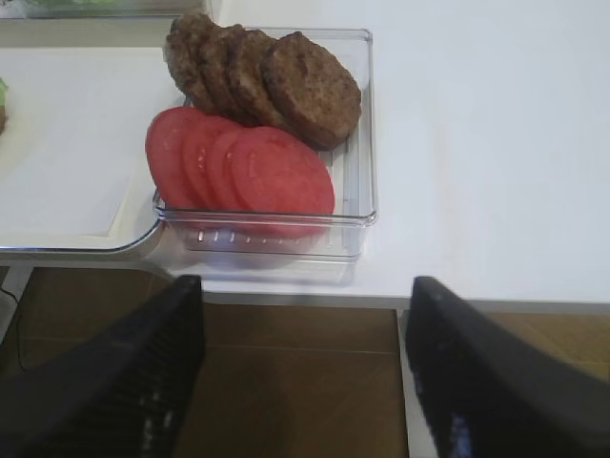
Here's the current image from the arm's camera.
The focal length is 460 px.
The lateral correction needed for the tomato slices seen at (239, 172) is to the left.
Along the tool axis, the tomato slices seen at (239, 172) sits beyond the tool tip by 17.2 centimetres.
